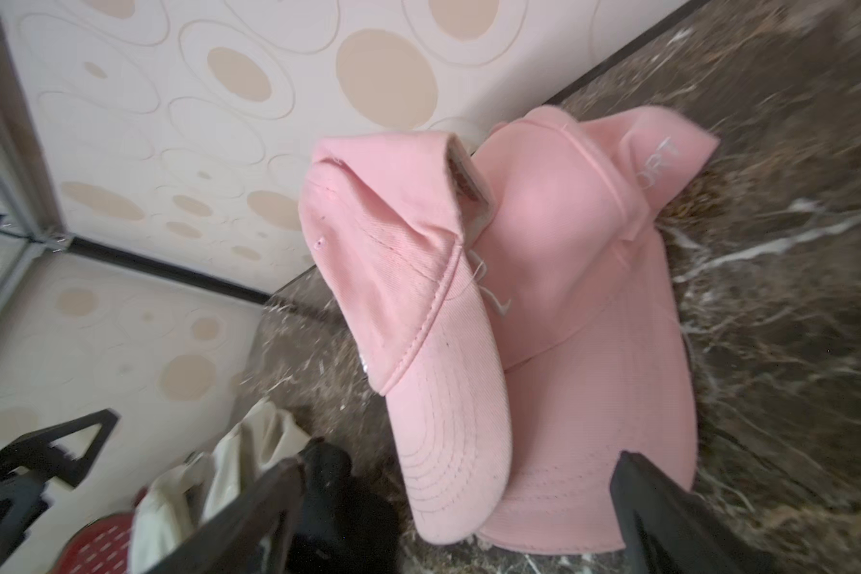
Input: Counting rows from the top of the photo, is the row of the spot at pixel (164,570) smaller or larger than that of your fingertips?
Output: The row number is larger for the spot at pixel (164,570).
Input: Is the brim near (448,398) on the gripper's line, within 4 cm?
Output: yes
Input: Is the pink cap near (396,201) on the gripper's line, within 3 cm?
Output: no
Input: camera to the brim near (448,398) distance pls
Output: Around 15.6 cm.
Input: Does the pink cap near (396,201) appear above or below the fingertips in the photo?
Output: The pink cap near (396,201) appears above the fingertips in the photo.
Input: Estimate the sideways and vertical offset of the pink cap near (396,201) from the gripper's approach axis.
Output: Go 3.0 cm to the left and 5.5 cm up.
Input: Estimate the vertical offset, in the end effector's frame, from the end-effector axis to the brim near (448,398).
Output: In the end effector's frame, the vertical correction needed to align with the brim near (448,398) is 2.7 cm down.
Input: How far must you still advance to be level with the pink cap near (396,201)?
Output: It's 8.4 cm.
